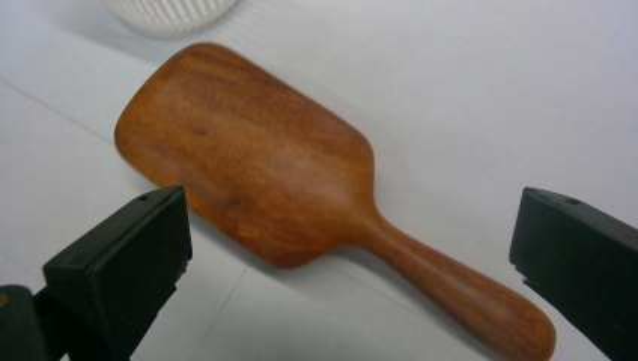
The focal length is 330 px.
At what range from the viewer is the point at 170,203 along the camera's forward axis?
8.2 cm

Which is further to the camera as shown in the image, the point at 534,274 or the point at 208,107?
the point at 208,107

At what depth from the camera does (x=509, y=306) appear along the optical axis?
0.147m

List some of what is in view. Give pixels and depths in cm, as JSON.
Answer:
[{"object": "paddle brush", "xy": [256, 170], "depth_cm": 15.6}]

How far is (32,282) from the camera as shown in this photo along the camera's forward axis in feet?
0.645

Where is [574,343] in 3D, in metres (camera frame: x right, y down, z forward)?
(0.124, 0.079, 0.157)

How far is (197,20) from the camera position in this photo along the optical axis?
237 millimetres

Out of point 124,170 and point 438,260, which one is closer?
point 438,260

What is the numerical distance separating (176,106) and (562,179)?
8.35 inches

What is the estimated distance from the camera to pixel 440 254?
0.157 m

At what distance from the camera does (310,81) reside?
0.729ft

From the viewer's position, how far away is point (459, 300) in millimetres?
149

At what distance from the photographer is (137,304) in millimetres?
68

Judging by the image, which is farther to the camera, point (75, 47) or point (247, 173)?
point (75, 47)

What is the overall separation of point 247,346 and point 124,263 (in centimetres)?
13.0

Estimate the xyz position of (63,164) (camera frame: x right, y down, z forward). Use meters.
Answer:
(-0.174, -0.011, 0.222)

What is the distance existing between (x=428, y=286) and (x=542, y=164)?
0.103 m

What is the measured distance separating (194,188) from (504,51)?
21.0 centimetres
